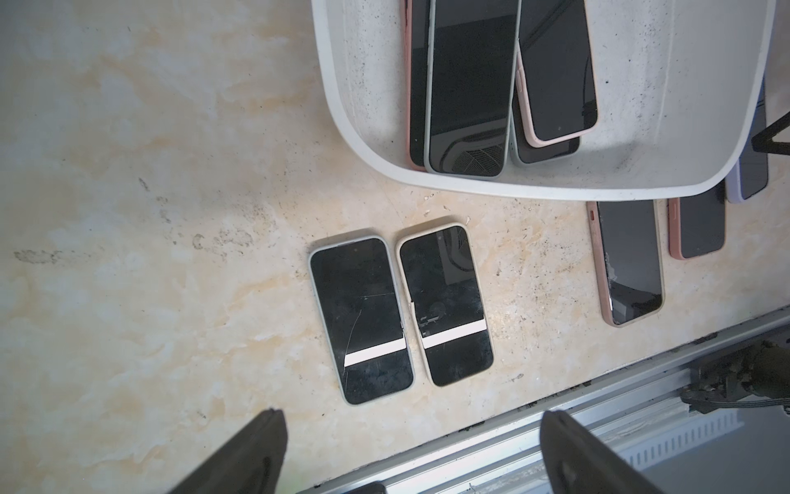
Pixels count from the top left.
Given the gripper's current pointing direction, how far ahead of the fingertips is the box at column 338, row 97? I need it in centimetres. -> 13.1 cm along the approach axis.
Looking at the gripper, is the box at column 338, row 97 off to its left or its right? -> Left, no doubt.
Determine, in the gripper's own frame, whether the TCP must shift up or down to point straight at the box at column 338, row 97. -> Go up.
